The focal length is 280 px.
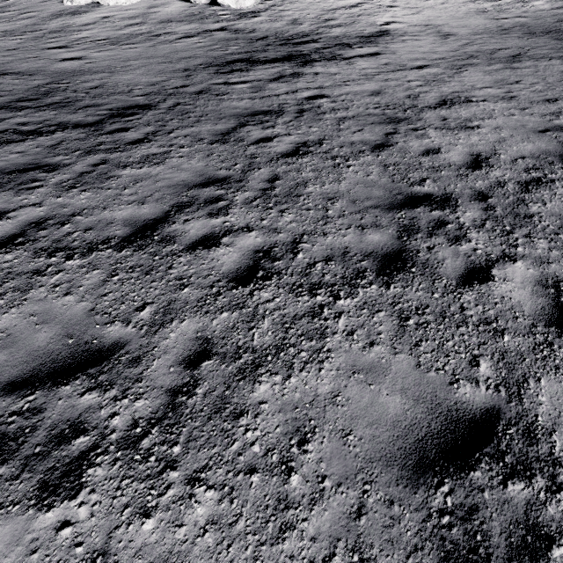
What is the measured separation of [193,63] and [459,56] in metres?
11.9

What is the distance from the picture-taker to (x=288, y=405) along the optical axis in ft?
9.50

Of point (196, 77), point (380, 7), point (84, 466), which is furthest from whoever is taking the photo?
point (380, 7)

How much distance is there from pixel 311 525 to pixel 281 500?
0.97 feet

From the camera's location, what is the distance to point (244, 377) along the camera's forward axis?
3.10 metres

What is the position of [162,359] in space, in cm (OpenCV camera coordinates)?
(-137, 90, 324)

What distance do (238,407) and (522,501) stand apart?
258 cm

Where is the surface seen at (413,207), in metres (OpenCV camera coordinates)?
(2.47, -1.39, 5.25)

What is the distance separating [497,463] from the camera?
255 centimetres

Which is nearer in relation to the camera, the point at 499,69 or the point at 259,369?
the point at 259,369

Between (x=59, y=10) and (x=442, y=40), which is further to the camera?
(x=59, y=10)

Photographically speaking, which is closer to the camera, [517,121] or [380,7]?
[517,121]

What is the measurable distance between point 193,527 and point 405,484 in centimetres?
183

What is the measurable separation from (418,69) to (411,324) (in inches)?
501

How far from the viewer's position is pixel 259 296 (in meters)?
3.85

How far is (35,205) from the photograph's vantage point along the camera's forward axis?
17.6 feet

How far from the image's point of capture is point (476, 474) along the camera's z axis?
8.19 ft

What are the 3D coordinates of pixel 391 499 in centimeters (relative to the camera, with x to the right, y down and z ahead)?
(94, 185, 239)

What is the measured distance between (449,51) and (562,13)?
13.8 metres

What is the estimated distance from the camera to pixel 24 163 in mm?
6582

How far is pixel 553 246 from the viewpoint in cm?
446

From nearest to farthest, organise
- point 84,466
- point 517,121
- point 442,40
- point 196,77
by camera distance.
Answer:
point 84,466 < point 517,121 < point 196,77 < point 442,40

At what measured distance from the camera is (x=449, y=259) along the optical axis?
4305 millimetres
